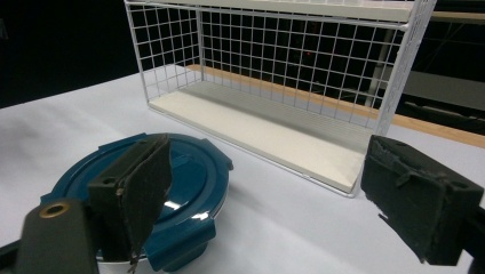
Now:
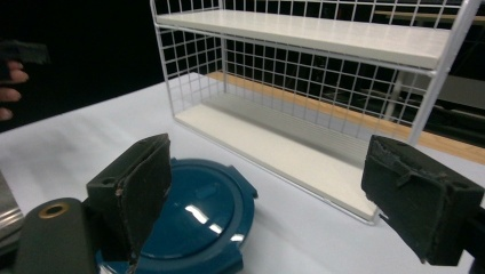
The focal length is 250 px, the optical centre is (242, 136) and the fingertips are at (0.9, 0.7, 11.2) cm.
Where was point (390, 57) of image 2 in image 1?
[368, 14]
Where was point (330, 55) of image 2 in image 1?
[308, 18]
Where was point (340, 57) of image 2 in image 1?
[319, 19]
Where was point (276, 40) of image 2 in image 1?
[253, 7]
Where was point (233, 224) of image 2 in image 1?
[205, 192]
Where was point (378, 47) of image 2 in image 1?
[357, 5]
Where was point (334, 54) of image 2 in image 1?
[313, 16]
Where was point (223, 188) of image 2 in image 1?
[196, 160]
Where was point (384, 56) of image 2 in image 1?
[364, 14]
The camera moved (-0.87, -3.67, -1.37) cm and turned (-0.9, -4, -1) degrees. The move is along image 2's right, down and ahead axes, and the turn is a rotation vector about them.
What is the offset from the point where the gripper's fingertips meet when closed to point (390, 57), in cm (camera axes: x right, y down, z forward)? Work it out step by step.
Match in image 1: (368, 14)
Lens distortion: small
Corrected for the turn = (368, 14) rotated by (0.9, 4, 1) degrees = (394, 7)
Parallax in y = 7 - 57 = -50 px
Pixels from centre = 7 - 136 = -129 px
Depth = (focal length * move down - pixels from centre * move ahead) / parallax = (250 * (-3.67) - (-129) * (-1.37)) / (-50) = (-917.5 - 176.73) / (-50) = -1094.23 / (-50) = 21.9 cm
Right of the camera ~ 13.1 cm
Down from the camera ~ -7.1 cm
From the fingertips = (right, down, depth) - fingertips = (13.1, -7.1, 21.9) - (0.9, 0.7, 11.2) = (12.2, -7.8, 10.7) cm
Would closing now pinch that exact spot? no
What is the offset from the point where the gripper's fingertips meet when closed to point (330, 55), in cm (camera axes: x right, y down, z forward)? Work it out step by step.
Match in image 1: (308, 18)
Lens distortion: small
Corrected for the turn = (308, 18) rotated by (0.9, 4, 1) degrees = (330, 12)
Parallax in y = 12 - 55 = -43 px
Pixels from centre = 12 - 136 = -124 px
Depth = (focal length * move down - pixels from centre * move ahead) / parallax = (250 * (-3.67) - (-124) * (-1.37)) / (-43) = (-917.5 - 169.88) / (-43) = -1087.38 / (-43) = 25.3 cm
Right of the camera = (x - centre x) * depth / focal length = (330 - 242) * 25.3 / 250 = 8.9 cm
Down from the camera = (y - centre y) * depth / focal length = (55 - 136) * 25.3 / 250 = -8.2 cm
From the fingertips = (right, down, depth) - fingertips = (8.9, -8.2, 25.3) - (0.9, 0.7, 11.2) = (8.0, -8.9, 14.1) cm
Would closing now pinch that exact spot? no
